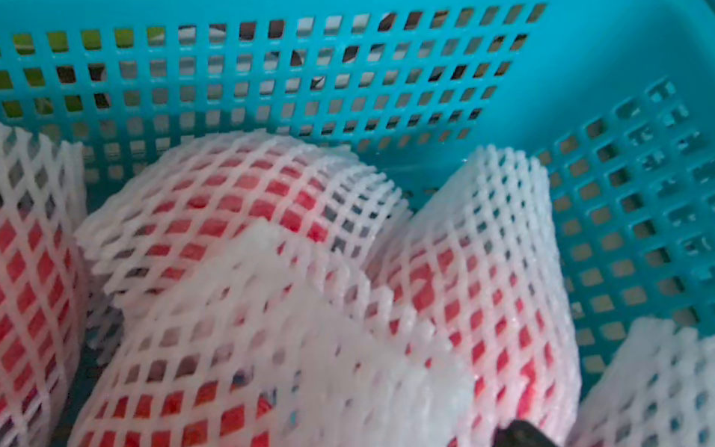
What's the distance from my viewpoint to the point at (597, 129)? Reply in plain English.
The range from the camera to the point at (597, 129) is 24.4 centimeters.
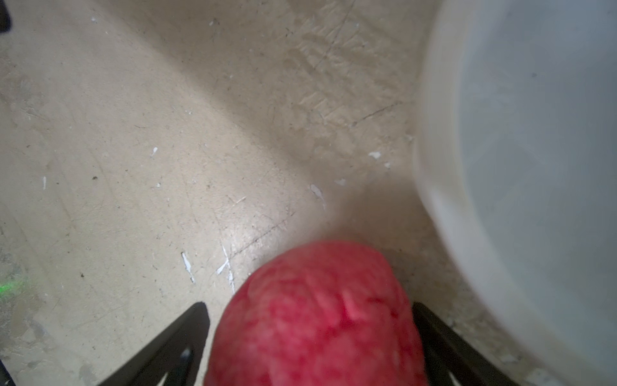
What's the distance from my viewpoint to the point at (514, 154)? Reply in plain English.
The range from the camera to the point at (514, 154) is 8.7 centimeters.
